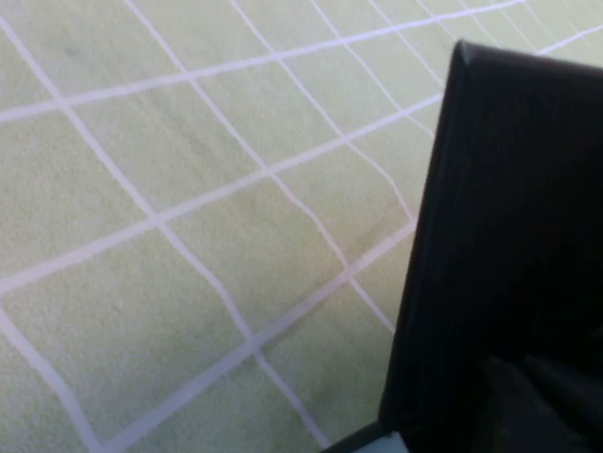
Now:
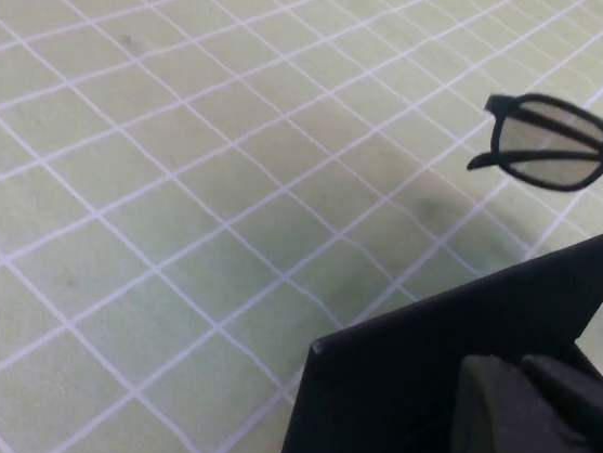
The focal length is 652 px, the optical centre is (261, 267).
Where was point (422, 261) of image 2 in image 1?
hidden
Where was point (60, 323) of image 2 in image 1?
[50, 98]
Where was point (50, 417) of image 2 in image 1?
[27, 221]
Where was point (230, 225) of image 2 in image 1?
[280, 57]
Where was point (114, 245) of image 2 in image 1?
[132, 26]
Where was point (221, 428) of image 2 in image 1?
[273, 299]
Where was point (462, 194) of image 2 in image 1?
hidden
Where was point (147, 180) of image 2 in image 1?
out of view
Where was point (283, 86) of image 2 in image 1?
out of view
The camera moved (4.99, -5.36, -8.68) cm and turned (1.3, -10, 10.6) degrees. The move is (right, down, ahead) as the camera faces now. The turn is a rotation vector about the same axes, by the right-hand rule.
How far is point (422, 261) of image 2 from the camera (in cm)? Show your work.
Same point in image 1: hidden, so can't triangulate
Depth ≈ 34.7 cm
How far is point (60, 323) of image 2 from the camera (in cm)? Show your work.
Same point in image 1: (50, 98)
Lens distortion: small
With the camera's turn undone = (50, 98) rotated by (-1.3, 10, -10.6) degrees = (146, 150)
Disparity in y = 150 − 323 = -173 px
Pixels from centre = 150 − 267 = -117 px
Depth = (focal length × move down − pixels from centre × move ahead) / disparity = (652 × (-5.36) − (-117) × (-8.68)) / (-173) = (-3494.72 − 1015.56) / (-173) = -4510.28 / (-173) = 26.1 cm
